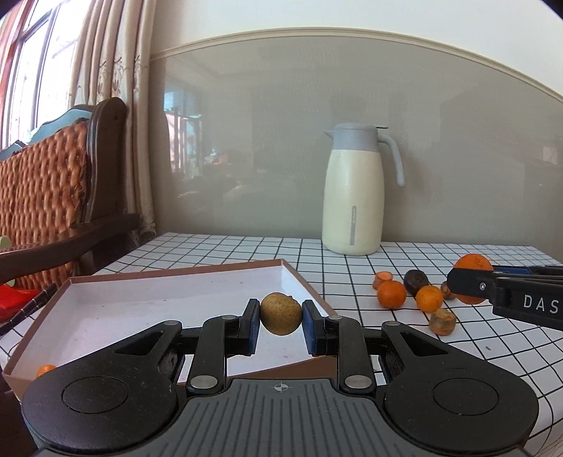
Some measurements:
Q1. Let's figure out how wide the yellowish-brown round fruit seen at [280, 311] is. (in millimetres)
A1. 25 millimetres

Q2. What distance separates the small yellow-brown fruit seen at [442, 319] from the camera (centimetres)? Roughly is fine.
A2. 26 centimetres

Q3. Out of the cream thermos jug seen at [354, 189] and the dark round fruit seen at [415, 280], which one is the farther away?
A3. the cream thermos jug

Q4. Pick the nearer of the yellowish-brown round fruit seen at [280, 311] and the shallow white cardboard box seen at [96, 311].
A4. the yellowish-brown round fruit

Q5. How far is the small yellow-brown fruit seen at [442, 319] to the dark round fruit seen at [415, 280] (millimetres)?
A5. 106 millimetres

